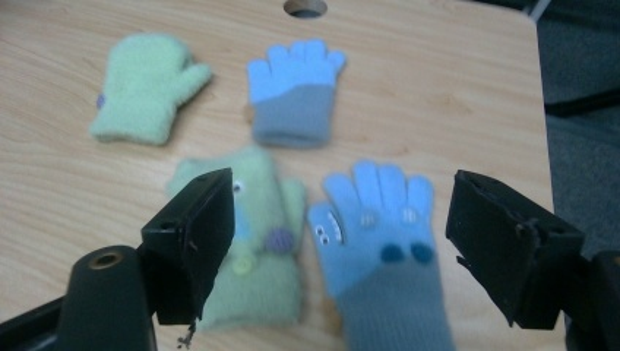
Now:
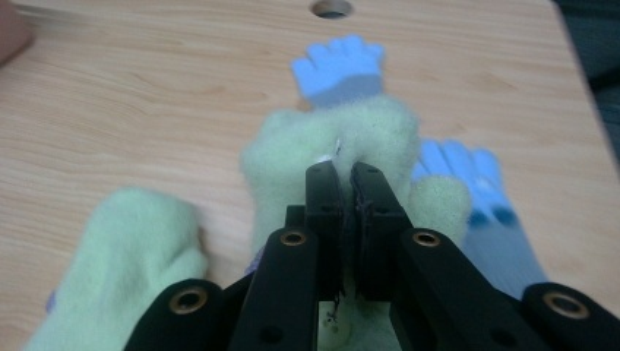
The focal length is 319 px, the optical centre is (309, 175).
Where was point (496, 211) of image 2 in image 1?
[414, 247]
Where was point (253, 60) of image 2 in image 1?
[212, 57]
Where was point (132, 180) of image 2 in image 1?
[59, 175]
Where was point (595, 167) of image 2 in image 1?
hidden
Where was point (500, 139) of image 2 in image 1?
[444, 167]
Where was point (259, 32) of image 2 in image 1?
[225, 27]
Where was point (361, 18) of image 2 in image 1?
[334, 21]
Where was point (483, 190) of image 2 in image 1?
[407, 222]
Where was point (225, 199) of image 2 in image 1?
[149, 204]
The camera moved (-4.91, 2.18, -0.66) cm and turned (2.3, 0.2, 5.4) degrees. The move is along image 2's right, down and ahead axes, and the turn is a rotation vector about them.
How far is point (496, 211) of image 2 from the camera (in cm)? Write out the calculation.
In image 1: (414, 247)
Lens distortion: small
With the camera's turn undone = (414, 247) rotated by (-2.3, -0.2, -5.4) degrees = (421, 250)
Disparity in x = 421 − 496 = -75 px
Pixels from centre = 421 − 309 = 112 px
Depth = (focal length × move right − pixels from centre × move ahead) / disparity = (319 × (-4.91) − 112 × (-0.66)) / (-75) = (-1566.29 − (-73.92)) / (-75) = -1492.37 / (-75) = 19.9 cm
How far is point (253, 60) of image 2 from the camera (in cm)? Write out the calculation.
In image 1: (212, 57)
Lens distortion: small
With the camera's turn undone = (212, 57) rotated by (-2.3, -0.2, -5.4) degrees = (202, 81)
Disparity in x = 202 − 253 = -51 px
Pixels from centre = 202 − 309 = -107 px
Depth = (focal length × move right − pixels from centre × move ahead) / disparity = (319 × (-4.91) − (-107) × (-0.66)) / (-51) = (-1566.29 − 70.62) / (-51) = -1636.91 / (-51) = 32.1 cm
